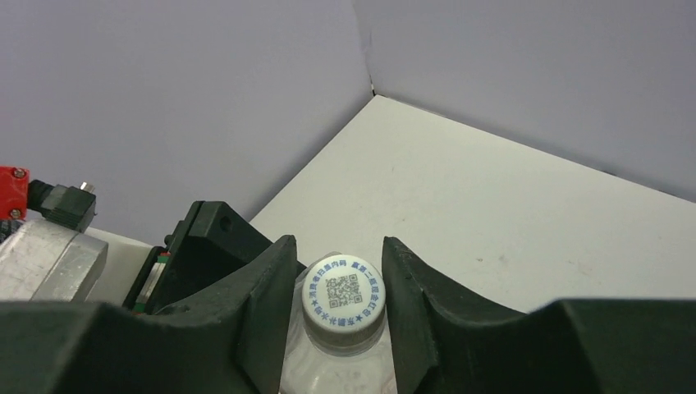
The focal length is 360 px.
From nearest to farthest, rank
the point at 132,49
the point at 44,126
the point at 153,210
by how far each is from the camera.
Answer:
the point at 44,126, the point at 132,49, the point at 153,210

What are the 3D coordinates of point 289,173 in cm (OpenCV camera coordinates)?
(-13.3, -5.4, 84.8)

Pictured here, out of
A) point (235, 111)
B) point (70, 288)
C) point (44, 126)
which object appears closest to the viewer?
point (70, 288)

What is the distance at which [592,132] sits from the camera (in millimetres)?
624

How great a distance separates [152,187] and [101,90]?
17.6cm

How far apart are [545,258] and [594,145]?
0.236 meters

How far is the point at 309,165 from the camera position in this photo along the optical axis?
85.8 centimetres

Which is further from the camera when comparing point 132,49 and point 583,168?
point 583,168

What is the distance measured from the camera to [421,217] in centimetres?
70.0

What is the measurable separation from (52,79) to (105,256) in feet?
1.535

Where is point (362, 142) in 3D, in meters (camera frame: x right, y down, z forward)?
(0.041, -0.130, 0.860)

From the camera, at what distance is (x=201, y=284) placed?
174 mm

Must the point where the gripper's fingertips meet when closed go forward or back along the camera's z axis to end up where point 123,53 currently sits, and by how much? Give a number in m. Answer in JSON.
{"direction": "forward", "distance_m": 0.347}

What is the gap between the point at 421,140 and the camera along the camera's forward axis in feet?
2.681

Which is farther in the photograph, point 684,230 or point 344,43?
point 344,43

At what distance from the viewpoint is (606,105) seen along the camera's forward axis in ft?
1.880

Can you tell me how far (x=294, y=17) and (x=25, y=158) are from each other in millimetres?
488

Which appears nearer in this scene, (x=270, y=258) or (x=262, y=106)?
(x=270, y=258)

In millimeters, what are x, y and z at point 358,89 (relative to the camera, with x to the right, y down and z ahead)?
(33, -275, 912)

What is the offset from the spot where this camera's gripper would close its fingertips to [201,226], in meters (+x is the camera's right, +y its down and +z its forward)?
(-0.066, -0.004, 0.020)

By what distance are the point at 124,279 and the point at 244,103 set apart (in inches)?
22.81

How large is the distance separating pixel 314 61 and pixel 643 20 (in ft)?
1.812

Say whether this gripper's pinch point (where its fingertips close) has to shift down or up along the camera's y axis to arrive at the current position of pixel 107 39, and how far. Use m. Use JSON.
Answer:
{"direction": "up", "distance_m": 0.231}

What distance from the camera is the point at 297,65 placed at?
73.7cm

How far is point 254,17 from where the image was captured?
0.621m

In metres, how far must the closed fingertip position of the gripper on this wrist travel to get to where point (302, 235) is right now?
0.602

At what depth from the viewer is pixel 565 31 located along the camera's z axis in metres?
0.534
